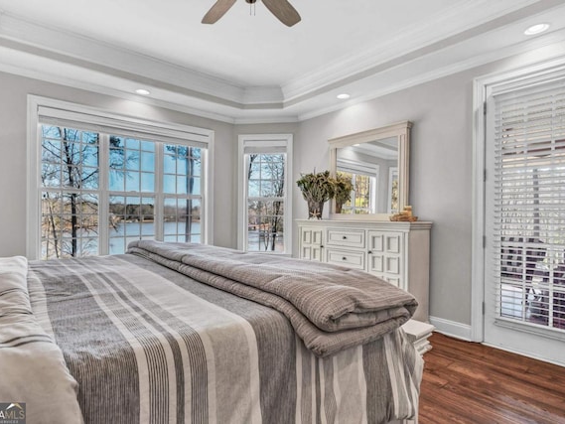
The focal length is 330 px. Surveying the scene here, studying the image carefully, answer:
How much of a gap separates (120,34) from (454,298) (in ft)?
13.2

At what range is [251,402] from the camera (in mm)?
904

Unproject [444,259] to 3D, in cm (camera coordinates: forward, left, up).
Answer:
(321, -156, -46)

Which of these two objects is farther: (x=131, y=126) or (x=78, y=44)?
(x=131, y=126)

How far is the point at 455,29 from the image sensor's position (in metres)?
2.78

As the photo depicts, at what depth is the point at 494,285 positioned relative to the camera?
288 centimetres

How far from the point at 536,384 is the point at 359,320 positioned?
77.4 inches

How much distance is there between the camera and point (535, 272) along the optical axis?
266 cm

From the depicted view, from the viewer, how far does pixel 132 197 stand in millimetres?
4102

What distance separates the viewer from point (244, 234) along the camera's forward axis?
16.2 ft

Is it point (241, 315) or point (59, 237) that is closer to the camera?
point (241, 315)

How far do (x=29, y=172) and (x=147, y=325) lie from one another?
10.9 ft

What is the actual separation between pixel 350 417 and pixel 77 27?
3.73 meters

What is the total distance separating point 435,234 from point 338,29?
7.13 ft

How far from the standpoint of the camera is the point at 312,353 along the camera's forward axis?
1.05m

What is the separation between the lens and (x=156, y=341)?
32.8 inches

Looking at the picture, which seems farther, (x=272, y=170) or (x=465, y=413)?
(x=272, y=170)

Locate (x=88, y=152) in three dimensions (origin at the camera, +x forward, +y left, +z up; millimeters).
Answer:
(3779, 2217, 681)

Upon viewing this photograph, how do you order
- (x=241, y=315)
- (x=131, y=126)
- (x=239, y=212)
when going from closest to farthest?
(x=241, y=315) → (x=131, y=126) → (x=239, y=212)

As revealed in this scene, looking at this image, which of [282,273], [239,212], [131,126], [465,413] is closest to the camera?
[282,273]

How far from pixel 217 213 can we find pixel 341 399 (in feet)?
12.8

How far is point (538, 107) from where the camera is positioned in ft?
8.81

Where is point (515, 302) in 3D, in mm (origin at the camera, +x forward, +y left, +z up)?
(2748, -1919, -744)
